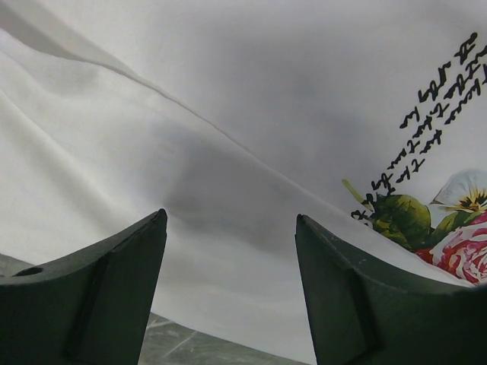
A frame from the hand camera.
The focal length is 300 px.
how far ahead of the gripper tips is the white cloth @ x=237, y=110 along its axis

approximately 1.4 inches

